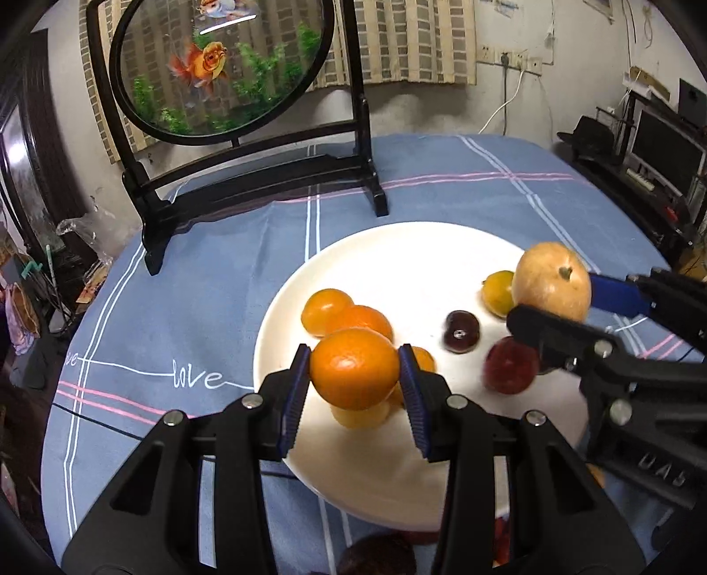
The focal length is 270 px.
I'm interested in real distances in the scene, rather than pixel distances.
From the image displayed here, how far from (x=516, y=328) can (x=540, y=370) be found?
0.323ft

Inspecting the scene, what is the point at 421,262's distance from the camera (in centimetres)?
25.0

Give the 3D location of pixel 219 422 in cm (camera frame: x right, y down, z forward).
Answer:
(-3.9, 4.1, 6.4)

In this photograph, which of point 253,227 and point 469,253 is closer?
point 469,253

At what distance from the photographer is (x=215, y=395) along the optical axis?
0.178 meters

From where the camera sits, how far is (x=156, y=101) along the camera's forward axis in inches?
8.68

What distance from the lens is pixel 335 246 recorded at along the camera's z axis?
246 mm

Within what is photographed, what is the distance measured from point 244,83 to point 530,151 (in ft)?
1.737

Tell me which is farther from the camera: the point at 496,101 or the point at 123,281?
the point at 496,101

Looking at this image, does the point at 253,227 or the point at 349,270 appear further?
the point at 253,227

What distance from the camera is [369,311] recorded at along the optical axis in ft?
0.566

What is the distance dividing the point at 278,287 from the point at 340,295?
0.290 ft

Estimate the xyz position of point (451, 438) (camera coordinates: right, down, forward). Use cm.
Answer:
(2.8, 4.6, 6.5)

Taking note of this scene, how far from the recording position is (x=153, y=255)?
1.024ft

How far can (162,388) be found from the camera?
191 millimetres

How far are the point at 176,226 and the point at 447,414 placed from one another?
0.453 meters

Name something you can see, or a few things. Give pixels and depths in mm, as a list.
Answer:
- black stand (247, 177): 341 mm
- orange mandarin (353, 367): 99 mm
- dark plum (461, 332): 179 mm
- white plate (397, 248): 256 mm
- yellow fruit (499, 292): 190 mm
- red fruit (510, 365): 143 mm

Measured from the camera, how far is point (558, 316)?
8.1 centimetres
